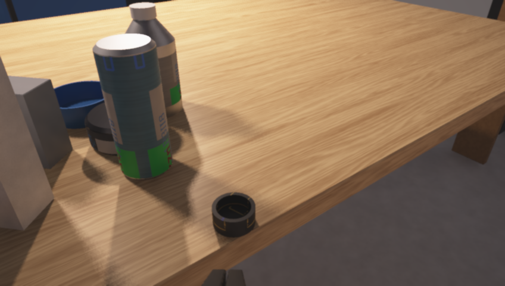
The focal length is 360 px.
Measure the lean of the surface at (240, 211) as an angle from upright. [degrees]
90°.
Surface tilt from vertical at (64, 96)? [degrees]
11°.
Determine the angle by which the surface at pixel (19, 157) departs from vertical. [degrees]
0°.
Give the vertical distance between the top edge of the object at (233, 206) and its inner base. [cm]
1.3 centimeters.
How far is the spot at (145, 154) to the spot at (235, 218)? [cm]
10.9 centimeters.
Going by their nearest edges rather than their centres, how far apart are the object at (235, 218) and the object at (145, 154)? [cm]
8.0 centimeters.
